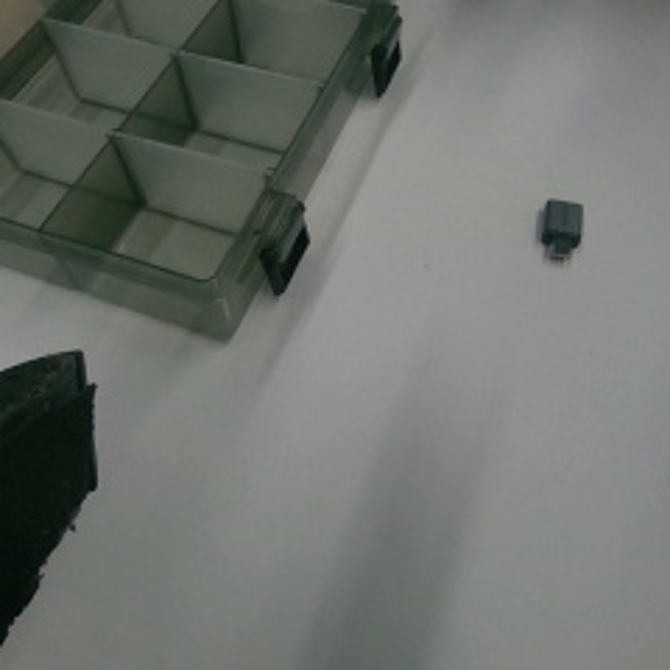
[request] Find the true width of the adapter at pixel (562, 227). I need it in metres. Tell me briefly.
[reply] 0.017 meters wide.
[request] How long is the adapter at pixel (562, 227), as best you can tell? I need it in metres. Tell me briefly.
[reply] 0.025 meters.
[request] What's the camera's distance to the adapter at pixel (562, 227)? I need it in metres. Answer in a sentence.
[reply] The camera is 0.238 meters from the adapter at pixel (562, 227).
